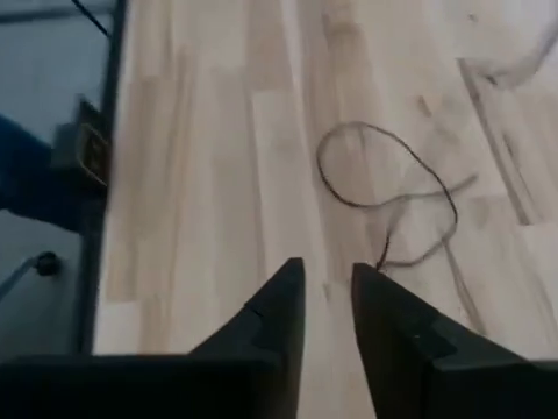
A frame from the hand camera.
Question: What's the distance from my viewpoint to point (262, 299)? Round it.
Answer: 8 centimetres

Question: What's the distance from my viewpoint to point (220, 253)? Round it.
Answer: 33 centimetres

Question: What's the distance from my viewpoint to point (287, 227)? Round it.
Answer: 33 centimetres

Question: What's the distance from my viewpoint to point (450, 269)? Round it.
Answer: 31 centimetres

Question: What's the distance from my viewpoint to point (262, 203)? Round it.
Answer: 34 centimetres

